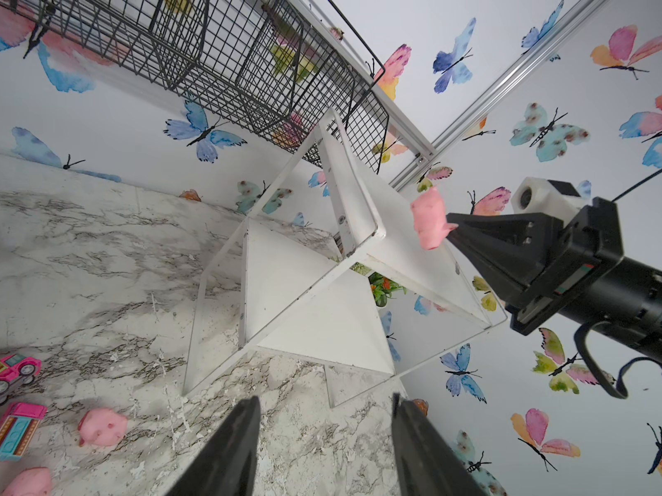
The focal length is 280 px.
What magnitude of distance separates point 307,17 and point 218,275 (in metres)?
0.423

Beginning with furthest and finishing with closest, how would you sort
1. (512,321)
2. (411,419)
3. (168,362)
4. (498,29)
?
(498,29) > (168,362) > (512,321) > (411,419)

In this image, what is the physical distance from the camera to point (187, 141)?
0.492 metres

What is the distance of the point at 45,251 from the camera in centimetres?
35.7

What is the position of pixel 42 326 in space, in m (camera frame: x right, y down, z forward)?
(-0.338, 0.086, 0.314)

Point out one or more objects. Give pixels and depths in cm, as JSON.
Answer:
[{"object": "white two-tier shelves", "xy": [288, 274], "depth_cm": 42.2}]

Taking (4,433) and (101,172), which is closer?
(4,433)

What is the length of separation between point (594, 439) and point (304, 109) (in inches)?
33.38

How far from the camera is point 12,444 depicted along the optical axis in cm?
23.5

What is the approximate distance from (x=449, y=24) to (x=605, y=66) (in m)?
0.361

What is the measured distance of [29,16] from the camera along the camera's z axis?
30.2 centimetres

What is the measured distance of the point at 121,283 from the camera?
1.314 ft

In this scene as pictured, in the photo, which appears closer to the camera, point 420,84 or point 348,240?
point 348,240

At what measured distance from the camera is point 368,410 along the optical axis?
621 millimetres

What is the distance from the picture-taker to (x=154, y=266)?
17.78 inches

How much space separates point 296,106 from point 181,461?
53.7 cm

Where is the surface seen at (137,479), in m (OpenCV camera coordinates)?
(-0.217, 0.243, 0.301)

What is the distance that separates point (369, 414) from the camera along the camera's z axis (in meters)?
0.615
